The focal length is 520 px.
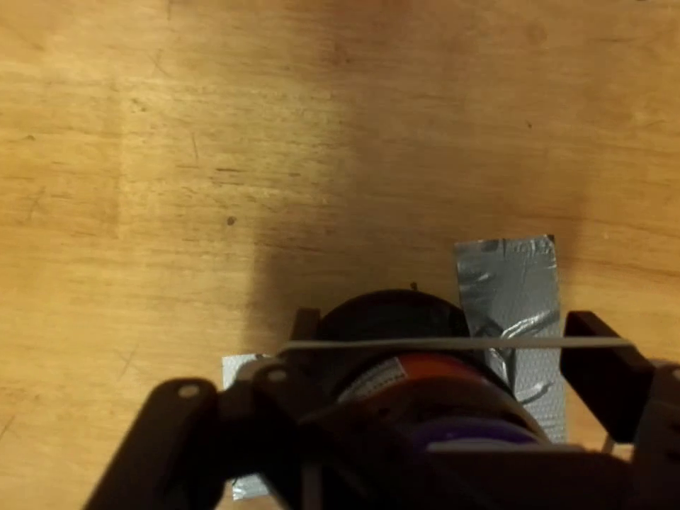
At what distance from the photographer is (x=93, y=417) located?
0.818 feet

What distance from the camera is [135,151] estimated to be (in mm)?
245

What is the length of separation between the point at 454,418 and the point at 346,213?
0.135 m

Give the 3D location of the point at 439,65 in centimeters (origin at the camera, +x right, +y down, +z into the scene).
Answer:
(4.7, -9.0, 24.6)

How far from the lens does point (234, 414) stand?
0.111 m

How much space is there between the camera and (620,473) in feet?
0.288

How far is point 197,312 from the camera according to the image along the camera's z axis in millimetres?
248

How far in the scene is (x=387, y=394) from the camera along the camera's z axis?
0.488ft

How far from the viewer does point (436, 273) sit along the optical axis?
25.1cm

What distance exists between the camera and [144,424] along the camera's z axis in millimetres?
99

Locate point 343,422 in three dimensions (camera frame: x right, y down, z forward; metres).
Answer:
(0.001, 0.030, 0.093)

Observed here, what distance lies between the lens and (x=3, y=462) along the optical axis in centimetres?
24.9

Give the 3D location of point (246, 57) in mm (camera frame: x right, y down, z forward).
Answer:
(-44, -92, 244)

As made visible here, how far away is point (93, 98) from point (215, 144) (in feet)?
0.196

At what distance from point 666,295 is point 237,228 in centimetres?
21.2

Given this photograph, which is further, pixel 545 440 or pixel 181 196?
pixel 181 196

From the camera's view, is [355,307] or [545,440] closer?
[545,440]

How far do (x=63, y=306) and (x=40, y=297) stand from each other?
11 millimetres

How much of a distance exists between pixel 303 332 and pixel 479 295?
0.447 ft

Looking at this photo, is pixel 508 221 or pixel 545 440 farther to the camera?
pixel 508 221

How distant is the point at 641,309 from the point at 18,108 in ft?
1.023
